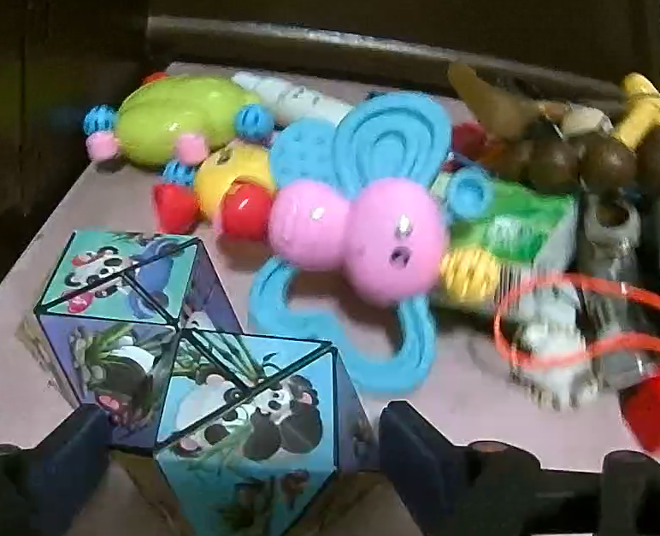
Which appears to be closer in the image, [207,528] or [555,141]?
[207,528]

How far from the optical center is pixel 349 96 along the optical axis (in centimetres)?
35.1

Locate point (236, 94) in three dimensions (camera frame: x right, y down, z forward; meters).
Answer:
(-0.039, -0.074, 0.265)

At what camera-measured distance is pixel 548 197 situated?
204 mm

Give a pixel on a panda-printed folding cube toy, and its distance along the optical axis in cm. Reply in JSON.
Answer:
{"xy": [207, 370], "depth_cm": 13.6}

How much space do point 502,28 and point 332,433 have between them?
29.9 centimetres

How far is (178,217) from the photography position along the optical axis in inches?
8.73

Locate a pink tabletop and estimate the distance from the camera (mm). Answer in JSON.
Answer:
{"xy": [463, 421], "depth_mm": 179}

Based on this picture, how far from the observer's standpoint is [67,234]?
0.224 meters

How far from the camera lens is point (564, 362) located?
183 mm

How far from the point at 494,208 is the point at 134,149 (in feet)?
0.476

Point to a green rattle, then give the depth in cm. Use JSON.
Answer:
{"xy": [177, 114], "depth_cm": 25.1}

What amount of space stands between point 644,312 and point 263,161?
0.135m

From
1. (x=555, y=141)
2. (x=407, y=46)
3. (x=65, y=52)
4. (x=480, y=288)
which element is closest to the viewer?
(x=480, y=288)

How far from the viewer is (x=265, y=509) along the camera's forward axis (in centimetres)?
11.9

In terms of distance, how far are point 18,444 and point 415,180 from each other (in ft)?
0.428

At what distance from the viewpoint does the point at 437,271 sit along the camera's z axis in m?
0.176

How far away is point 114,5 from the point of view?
0.964 feet

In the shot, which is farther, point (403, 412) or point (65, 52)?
point (65, 52)

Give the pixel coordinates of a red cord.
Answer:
[592,327]

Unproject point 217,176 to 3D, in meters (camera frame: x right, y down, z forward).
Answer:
(-0.039, -0.032, 0.219)
